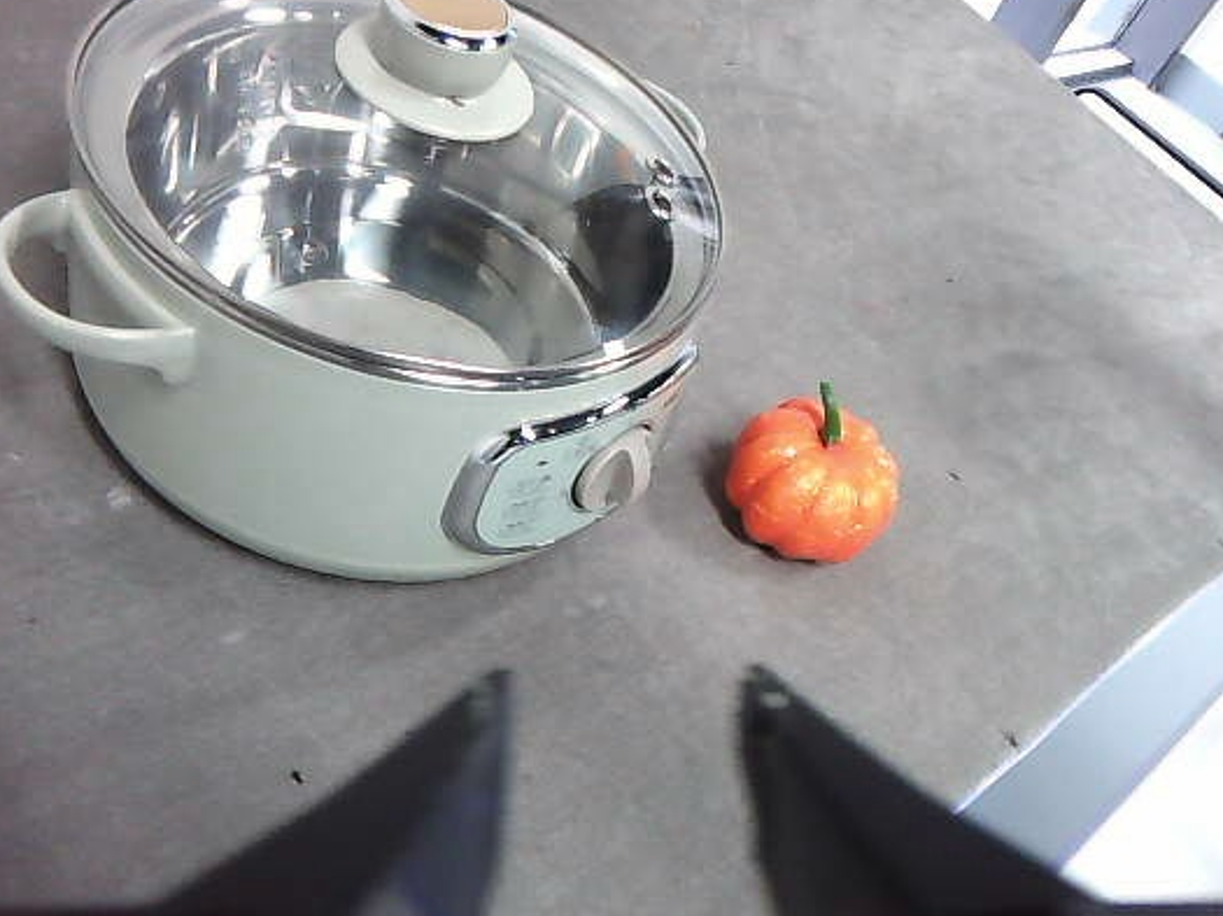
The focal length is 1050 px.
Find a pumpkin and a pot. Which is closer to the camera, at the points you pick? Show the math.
Pumpkin: at (814, 481), depth ~ 48.2 cm
Pot: at (287, 453), depth ~ 35.8 cm
Compare the depths: 35.8 < 48.2
Closer to the camera: pot
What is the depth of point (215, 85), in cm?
42.0
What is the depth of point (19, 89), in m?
0.547
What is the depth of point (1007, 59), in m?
0.983
